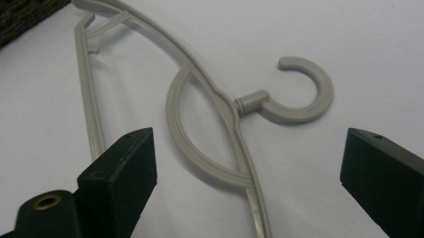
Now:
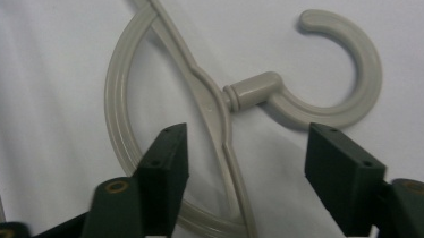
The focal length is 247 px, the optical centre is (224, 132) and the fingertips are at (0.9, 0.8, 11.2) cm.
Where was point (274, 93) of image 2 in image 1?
[265, 101]
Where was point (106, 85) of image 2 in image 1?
[166, 106]
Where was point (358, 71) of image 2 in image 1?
[319, 89]
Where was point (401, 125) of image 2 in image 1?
[351, 116]
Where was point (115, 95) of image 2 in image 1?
[172, 110]
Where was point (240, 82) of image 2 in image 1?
[244, 96]
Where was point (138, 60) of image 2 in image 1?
[183, 92]
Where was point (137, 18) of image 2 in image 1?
[183, 69]
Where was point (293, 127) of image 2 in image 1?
[279, 122]
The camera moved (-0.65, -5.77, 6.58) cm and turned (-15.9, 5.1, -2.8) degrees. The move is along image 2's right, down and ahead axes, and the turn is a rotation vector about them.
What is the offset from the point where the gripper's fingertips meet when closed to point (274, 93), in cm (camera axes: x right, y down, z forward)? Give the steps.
Same point in image 1: (265, 101)
Lens distortion: small
Without the rotation = (265, 101) rotated by (15.9, -5.1, 2.8) degrees = (248, 29)
Shift in y = 29 - 93 = -64 px
Pixels from centre = 29 - 132 = -103 px
Depth = (focal length * move down - pixels from centre * move ahead) / shift = (247 * (-5.77) - (-103) * 6.58) / (-64) = (-1425.19 - (-677.74)) / (-64) = -747.45 / (-64) = 11.7 cm
Right of the camera = (x - centre x) * depth / focal length = (274 - 224) * 11.7 / 247 = 2.4 cm
Down from the camera = (y - centre y) * depth / focal length = (93 - 132) * 11.7 / 247 = -1.8 cm
Offset = (right, down, depth) - fingertips = (2.4, -1.8, 11.7) - (0.9, 0.8, 11.2) = (1.5, -2.6, 0.5) cm
Is that point where the fingertips would close? no
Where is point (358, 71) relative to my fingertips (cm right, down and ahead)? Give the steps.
Same point in image 1: (319, 89)
Lens distortion: small
Without the rotation = (319, 89) rotated by (15.9, -5.1, 2.8) degrees = (305, 20)
Shift in x = 305 - 358 = -53 px
Pixels from centre = 305 - 224 = 81 px
Depth = (focal length * move right - pixels from centre * move ahead) / shift = (247 * (-0.65) - 81 * 6.58) / (-53) = (-160.55 - 532.98) / (-53) = -693.53 / (-53) = 13.1 cm
Right of the camera = (x - centre x) * depth / focal length = (358 - 224) * 13.1 / 247 = 7.1 cm
Down from the camera = (y - centre y) * depth / focal length = (71 - 132) * 13.1 / 247 = -3.2 cm
Offset = (right, down, depth) - fingertips = (7.1, -3.2, 13.1) - (0.9, 0.8, 11.2) = (6.2, -4.0, 1.9) cm
Is that point where the fingertips would close? no
